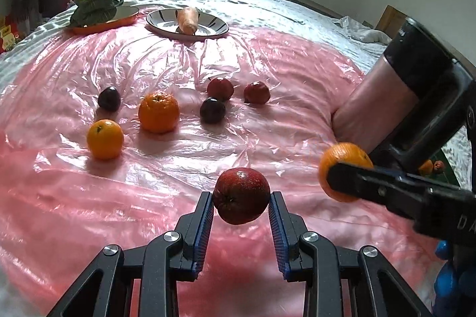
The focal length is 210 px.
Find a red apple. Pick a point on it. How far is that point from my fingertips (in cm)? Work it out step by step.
Where the fingertips would meet: at (238, 198), depth ≈ 13.1 cm
Red apple: at (241, 195), depth ≈ 10.5 cm
Ahead = object depth - fingertip depth = 10.5 - 13.1 = -2.6 cm
Right of the fingertips ≈ 0.1 cm
Down from the fingertips ≈ -0.8 cm
Distance = √(ahead² + right² + down²) = √((-2.6)² + 0.1² + (-0.8)²) = 2.7 cm
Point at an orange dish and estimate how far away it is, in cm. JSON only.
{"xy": [104, 25], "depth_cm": 29.9}
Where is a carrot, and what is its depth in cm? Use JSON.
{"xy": [188, 19], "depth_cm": 33.9}
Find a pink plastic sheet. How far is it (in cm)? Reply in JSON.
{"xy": [171, 180], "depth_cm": 16.2}
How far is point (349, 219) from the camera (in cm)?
17.5
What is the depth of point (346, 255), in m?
0.068
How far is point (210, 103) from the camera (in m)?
0.224
